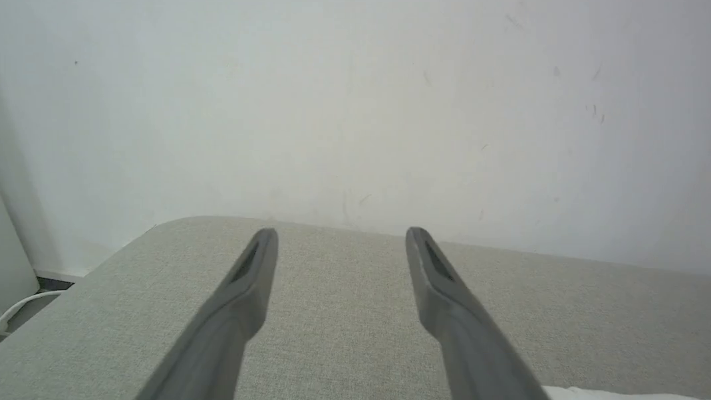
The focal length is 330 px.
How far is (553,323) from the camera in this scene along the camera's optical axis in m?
0.321

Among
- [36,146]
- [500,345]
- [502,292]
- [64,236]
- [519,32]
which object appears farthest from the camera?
[64,236]

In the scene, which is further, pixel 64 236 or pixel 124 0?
pixel 64 236

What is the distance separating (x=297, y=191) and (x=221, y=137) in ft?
0.593

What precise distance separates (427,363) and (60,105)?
829mm

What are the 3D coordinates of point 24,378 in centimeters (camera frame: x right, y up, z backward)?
(-26.6, -14.4, -24.8)

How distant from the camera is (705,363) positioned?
0.921 ft

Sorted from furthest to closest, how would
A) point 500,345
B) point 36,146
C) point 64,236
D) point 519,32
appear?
point 64,236 → point 36,146 → point 519,32 → point 500,345

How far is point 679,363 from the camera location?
0.925ft

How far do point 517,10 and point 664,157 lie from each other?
14.25 inches

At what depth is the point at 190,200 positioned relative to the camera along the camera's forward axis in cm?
70.2

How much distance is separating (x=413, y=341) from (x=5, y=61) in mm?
920

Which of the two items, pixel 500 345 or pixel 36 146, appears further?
pixel 36 146

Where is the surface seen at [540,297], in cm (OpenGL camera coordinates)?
(20.1, -10.7, -35.8)

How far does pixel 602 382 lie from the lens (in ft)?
0.861

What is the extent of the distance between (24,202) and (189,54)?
24.69 inches

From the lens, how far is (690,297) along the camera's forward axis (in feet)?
1.229

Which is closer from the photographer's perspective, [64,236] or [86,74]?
[86,74]

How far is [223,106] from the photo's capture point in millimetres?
599

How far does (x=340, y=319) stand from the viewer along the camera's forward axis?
12.42 inches

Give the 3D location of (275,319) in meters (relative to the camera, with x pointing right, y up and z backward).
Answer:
(-0.076, -0.114, -0.311)

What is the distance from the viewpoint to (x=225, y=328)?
0.067m

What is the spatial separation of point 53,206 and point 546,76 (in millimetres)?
1092
